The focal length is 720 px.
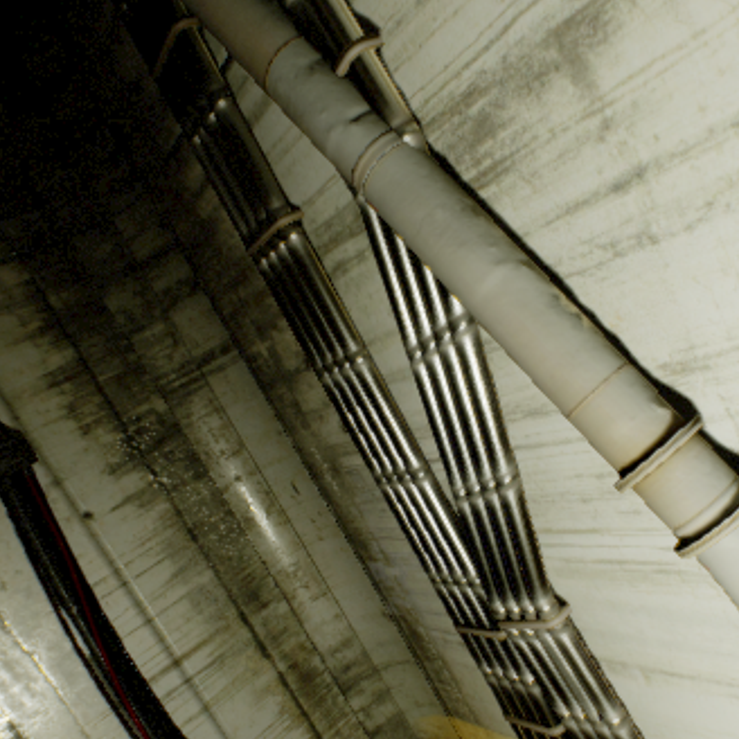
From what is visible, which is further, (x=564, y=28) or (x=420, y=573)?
(x=420, y=573)

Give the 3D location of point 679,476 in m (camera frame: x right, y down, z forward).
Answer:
(0.88, 0.31, 1.95)

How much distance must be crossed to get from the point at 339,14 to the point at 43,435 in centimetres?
290

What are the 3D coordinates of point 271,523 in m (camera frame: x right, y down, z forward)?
(-0.62, 1.02, 4.67)

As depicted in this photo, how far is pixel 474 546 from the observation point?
3113mm

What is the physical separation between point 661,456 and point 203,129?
2449 mm

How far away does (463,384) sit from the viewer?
2.70m

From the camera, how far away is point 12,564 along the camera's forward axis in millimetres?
3988

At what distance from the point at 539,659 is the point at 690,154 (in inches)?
89.7

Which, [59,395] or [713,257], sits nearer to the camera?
[713,257]

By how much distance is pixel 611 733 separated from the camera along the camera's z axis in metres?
2.99

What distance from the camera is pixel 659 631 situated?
8.69 feet

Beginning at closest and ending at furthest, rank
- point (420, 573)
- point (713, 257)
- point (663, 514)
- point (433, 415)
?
1. point (713, 257)
2. point (663, 514)
3. point (433, 415)
4. point (420, 573)

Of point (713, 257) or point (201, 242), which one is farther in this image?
point (201, 242)

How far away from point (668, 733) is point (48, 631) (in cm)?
323

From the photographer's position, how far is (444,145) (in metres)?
2.44

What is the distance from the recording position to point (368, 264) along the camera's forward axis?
120 inches

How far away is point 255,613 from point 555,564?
2.30 meters

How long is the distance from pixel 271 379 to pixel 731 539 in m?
2.87

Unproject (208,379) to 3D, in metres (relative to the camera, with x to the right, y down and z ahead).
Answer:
(-0.97, 0.09, 4.60)

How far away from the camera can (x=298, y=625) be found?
15.3 feet

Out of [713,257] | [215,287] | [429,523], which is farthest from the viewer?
[215,287]

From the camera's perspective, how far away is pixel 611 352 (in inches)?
82.7
